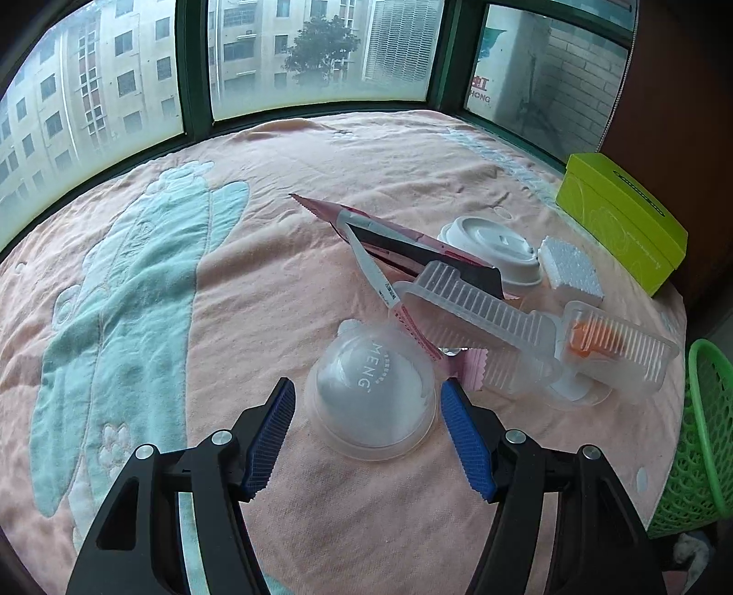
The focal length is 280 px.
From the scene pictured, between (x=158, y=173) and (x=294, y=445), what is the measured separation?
16.40 inches

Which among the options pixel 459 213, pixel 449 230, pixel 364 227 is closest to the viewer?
pixel 364 227

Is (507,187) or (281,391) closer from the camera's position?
(281,391)

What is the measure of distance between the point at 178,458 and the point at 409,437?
0.343 ft

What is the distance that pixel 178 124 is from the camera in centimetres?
34.1

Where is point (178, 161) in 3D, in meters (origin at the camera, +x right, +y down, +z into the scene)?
(-0.284, -0.228, 0.314)

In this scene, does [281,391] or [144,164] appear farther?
[144,164]

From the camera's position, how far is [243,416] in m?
0.09

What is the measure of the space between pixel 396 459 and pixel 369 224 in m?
0.12

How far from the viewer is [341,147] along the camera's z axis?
345 millimetres

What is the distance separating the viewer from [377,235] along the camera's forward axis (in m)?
0.13

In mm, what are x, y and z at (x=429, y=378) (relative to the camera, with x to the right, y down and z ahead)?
(35, 36, 147)

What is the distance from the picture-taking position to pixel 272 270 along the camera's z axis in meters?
0.19

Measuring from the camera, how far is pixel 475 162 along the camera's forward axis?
0.36 metres

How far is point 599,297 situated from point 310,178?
0.31 meters

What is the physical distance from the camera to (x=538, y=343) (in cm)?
10.7

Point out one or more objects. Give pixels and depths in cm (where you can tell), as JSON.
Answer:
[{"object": "ribbed clear tray", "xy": [477, 316]}, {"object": "clear dome lid", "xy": [372, 388]}, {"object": "foam block", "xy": [572, 270], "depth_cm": 19.0}, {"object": "pink snack wrapper", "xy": [390, 238], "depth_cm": 13.3}, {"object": "basket", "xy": [704, 435]}, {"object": "white cup lid", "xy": [495, 247], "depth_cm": 19.2}]

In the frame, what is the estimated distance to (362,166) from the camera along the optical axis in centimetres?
30.7
